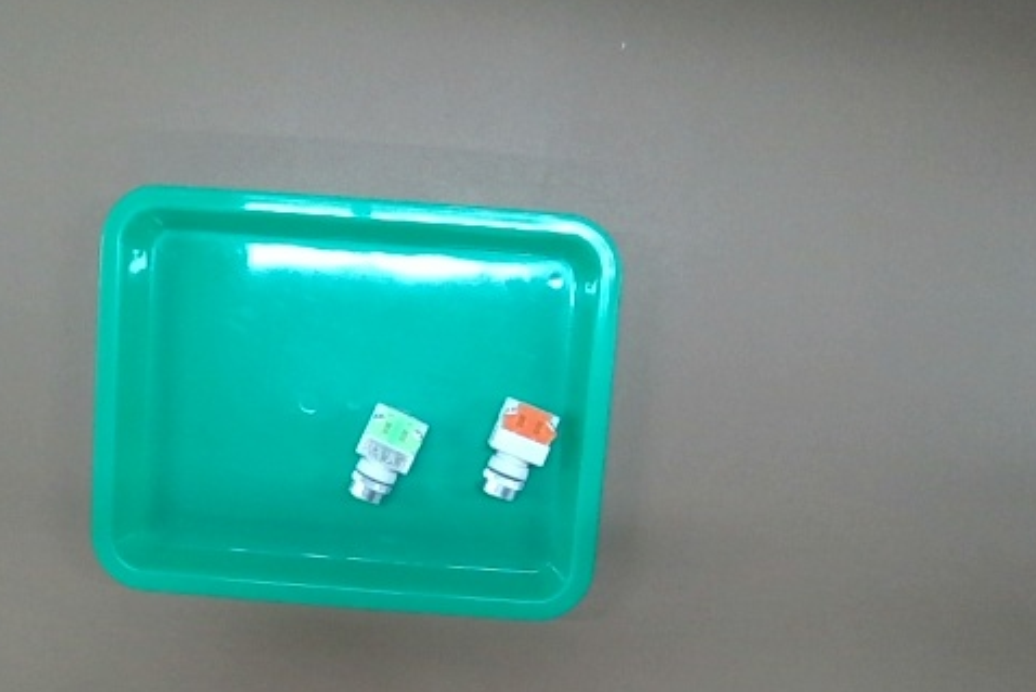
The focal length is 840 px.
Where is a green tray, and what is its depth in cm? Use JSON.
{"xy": [263, 313], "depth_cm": 56.6}
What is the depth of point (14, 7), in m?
0.55
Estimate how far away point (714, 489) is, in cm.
57.3
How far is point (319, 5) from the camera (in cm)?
54.5
